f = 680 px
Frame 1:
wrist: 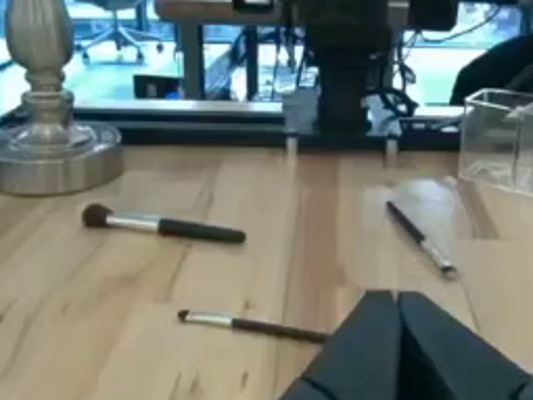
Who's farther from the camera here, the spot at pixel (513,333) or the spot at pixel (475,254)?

The spot at pixel (475,254).

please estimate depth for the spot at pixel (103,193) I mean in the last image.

25.2 in.

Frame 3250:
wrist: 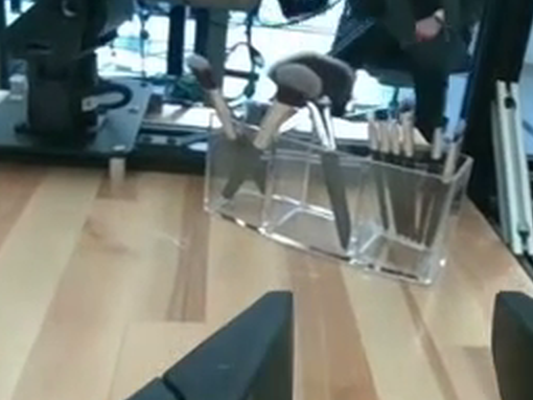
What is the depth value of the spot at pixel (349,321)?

16.2 in.

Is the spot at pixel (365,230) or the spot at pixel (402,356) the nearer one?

The spot at pixel (402,356).

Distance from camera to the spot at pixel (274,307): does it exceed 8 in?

Nope.

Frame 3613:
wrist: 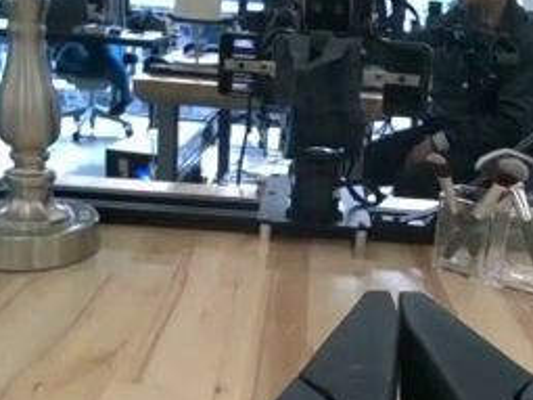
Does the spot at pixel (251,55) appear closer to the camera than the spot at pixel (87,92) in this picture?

Yep.

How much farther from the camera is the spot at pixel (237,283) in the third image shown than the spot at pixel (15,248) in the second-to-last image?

7.2 in.

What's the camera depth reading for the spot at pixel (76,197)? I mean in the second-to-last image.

21.1 in.

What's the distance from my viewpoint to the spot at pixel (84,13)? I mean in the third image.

182.6 in.

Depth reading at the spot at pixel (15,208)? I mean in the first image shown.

24.2 in.

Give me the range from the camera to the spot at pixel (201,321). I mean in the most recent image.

22.2 in.

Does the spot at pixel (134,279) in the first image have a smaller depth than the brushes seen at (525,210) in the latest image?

Yep.

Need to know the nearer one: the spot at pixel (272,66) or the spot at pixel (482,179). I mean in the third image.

The spot at pixel (272,66).

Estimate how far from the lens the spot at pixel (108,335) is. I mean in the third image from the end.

16.8 in.

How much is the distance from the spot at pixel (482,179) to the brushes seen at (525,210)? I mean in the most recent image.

2.3 in.

